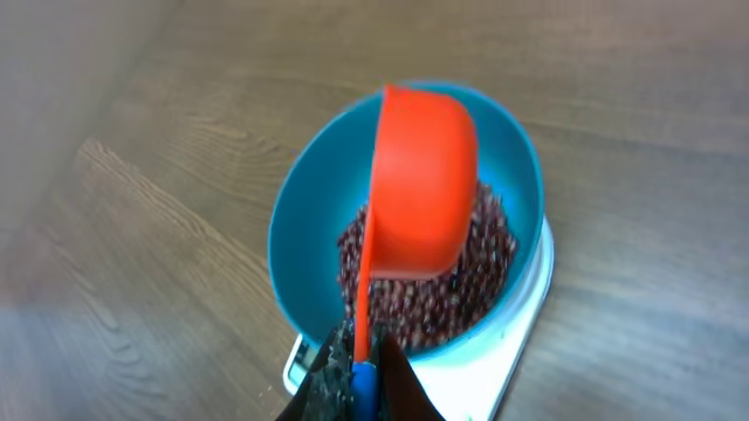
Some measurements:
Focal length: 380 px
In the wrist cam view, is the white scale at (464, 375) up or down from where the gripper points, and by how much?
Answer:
down by 4.7 inches
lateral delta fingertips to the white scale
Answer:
right by 2.2 inches
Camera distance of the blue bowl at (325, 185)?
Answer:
11.0 inches
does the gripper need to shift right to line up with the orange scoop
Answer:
yes
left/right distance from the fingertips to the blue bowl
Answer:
left by 1.4 inches
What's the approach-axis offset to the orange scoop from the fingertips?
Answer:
0.6 inches
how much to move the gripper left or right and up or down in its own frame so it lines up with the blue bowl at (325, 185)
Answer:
left by 1.4 inches, down by 1.2 inches
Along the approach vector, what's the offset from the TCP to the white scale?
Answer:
3.9 inches
